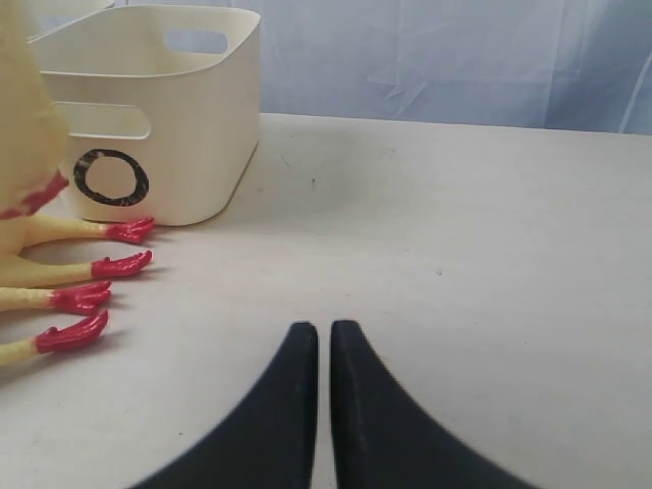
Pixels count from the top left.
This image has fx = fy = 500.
<question>Quick check: how far is the surface at <532, 390> from the surface at <299, 372> in metres? Digits only.</question>
<answer>0.27</answer>
<question>I want to know how far the surface at <532, 390> is from the camera. [metres] Digits only.</question>
<answer>0.32</answer>
<question>Report the depth value at the surface at <299, 372>. [metres] Digits only.</question>
<answer>0.09</answer>
<question>Looking at this photo, what's the depth of the surface at <592, 44> in metres? Digits only.</question>
<answer>0.67</answer>
